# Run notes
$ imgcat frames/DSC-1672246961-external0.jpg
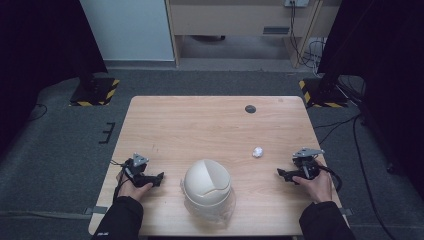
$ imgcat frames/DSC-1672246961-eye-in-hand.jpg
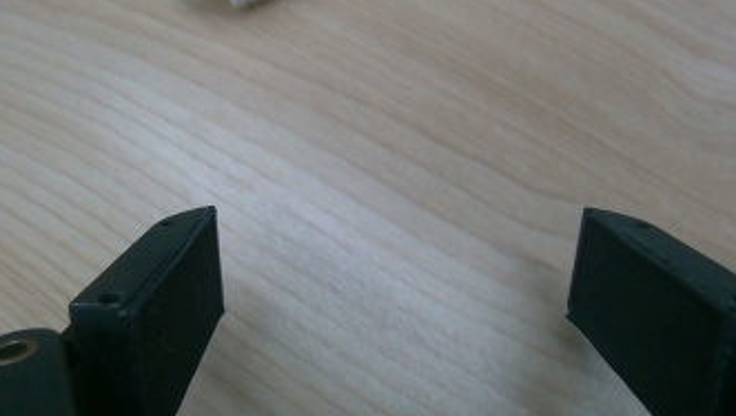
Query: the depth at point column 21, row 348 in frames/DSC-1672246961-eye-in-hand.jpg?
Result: 6.0 cm.
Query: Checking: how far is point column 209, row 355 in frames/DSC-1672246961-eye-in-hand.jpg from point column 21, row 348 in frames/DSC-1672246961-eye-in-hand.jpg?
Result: 5.3 cm.
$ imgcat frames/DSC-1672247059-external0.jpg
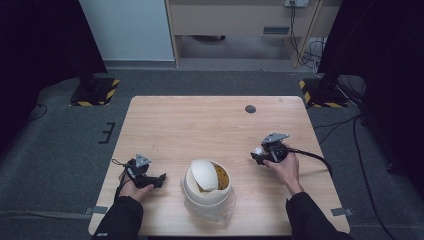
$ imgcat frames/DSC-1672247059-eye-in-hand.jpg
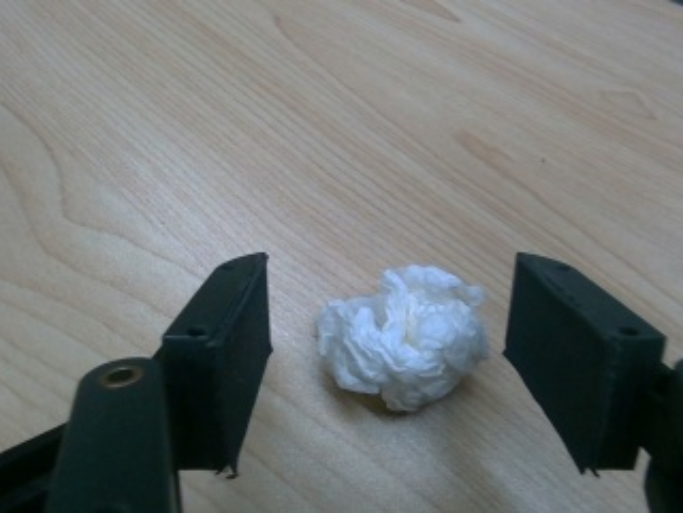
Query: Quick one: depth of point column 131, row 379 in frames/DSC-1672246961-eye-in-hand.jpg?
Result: 6.3 cm.
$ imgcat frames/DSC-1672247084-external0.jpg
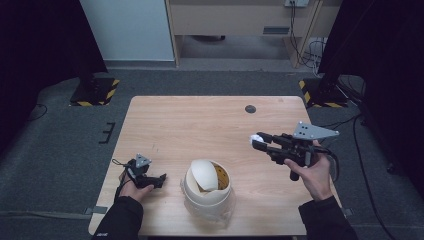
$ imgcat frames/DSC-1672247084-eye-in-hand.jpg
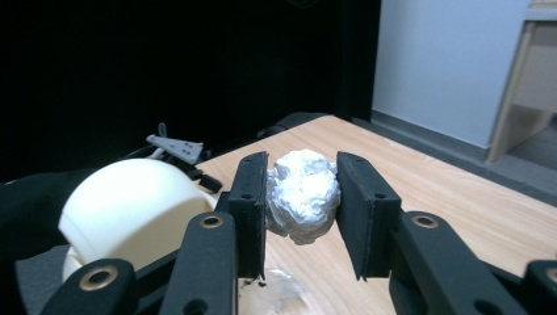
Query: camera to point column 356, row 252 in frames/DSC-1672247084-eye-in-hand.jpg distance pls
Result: 8.3 cm.
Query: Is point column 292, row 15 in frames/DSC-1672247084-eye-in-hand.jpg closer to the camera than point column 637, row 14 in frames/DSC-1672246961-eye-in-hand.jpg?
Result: No.
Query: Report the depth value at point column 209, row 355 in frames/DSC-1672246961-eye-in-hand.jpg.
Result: 11.0 cm.
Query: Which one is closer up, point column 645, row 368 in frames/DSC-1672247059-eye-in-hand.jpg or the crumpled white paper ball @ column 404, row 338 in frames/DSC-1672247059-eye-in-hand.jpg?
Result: Point column 645, row 368 in frames/DSC-1672247059-eye-in-hand.jpg.
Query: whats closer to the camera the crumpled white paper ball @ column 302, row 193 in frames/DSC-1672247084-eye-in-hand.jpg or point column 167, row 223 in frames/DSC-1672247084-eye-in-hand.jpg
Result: The crumpled white paper ball @ column 302, row 193 in frames/DSC-1672247084-eye-in-hand.jpg.
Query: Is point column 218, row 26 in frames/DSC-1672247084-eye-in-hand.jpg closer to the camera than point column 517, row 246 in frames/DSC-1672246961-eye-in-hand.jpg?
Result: No.
